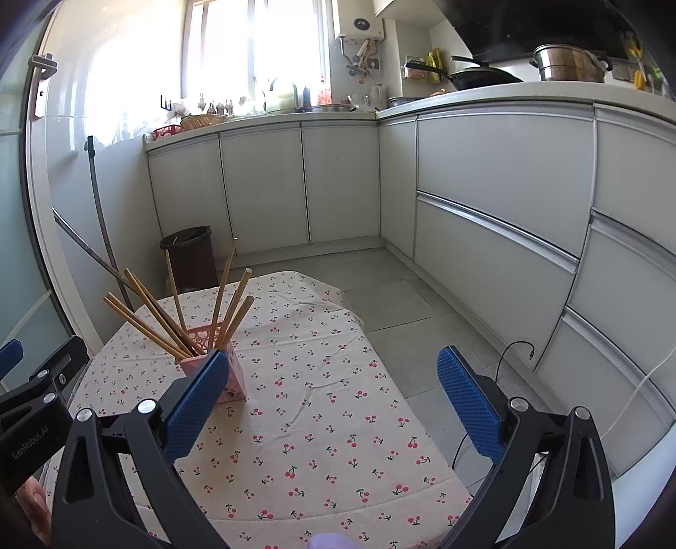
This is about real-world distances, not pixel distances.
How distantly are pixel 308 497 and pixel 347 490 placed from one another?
4.5 centimetres

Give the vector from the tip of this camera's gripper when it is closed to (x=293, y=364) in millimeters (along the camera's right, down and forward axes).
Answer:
(-67, 104, 282)

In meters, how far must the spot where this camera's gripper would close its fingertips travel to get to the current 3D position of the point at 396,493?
0.228

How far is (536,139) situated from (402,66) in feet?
4.297

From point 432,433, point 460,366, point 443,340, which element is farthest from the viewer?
point 443,340

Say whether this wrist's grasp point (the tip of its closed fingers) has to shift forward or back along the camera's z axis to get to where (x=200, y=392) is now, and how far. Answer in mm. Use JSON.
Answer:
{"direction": "back", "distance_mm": 46}

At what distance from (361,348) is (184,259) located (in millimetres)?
901

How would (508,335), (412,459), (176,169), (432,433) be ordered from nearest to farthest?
1. (412,459)
2. (432,433)
3. (508,335)
4. (176,169)

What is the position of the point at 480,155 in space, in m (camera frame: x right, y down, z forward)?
(0.417, -0.353, 0.593)

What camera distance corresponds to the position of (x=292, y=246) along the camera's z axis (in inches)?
54.52

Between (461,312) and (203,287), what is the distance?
109.0 cm

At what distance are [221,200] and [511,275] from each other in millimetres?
1255

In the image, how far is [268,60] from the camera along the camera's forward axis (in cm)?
133.1

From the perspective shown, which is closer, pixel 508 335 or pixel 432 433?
pixel 432 433

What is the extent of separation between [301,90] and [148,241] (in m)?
1.299

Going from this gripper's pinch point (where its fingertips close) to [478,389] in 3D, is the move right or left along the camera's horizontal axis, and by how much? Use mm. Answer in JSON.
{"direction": "right", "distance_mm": 52}

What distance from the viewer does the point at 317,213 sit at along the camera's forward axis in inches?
52.50

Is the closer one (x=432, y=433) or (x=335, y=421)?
(x=335, y=421)

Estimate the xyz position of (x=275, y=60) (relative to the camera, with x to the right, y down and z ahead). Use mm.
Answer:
(-412, -1568, 1340)

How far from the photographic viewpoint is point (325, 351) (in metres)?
0.434

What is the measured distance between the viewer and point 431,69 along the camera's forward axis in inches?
28.09

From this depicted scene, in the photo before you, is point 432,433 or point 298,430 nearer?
point 298,430

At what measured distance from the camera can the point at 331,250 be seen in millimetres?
1450

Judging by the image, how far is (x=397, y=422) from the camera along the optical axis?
11.84 inches

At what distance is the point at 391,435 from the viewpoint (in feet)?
0.931

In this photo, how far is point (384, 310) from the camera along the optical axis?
979mm

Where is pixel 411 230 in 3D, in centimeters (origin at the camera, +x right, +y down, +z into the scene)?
(34.7, -21.6, 110.6)
